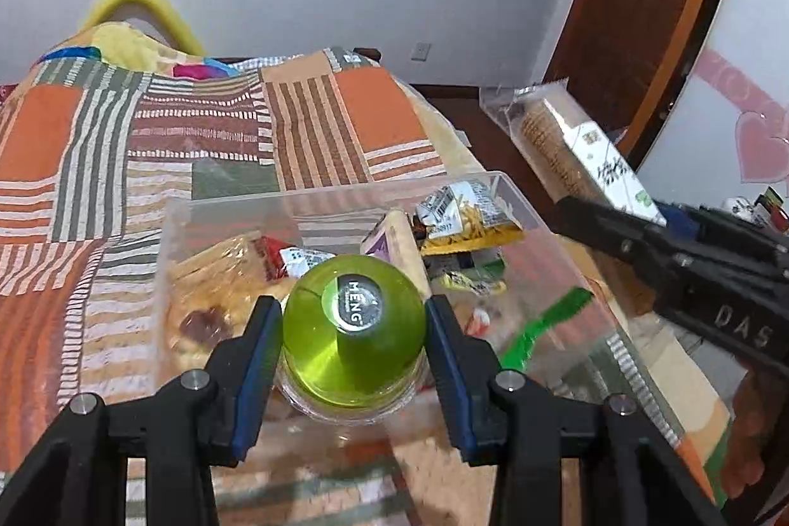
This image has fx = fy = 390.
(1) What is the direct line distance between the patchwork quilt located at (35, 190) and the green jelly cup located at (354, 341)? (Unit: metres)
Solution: Approximately 0.509 metres
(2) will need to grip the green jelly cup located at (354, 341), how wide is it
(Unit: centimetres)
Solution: Approximately 4.1 centimetres
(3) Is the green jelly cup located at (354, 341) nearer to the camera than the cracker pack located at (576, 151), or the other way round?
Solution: The green jelly cup
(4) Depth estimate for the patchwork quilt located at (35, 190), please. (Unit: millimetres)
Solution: Approximately 384 millimetres
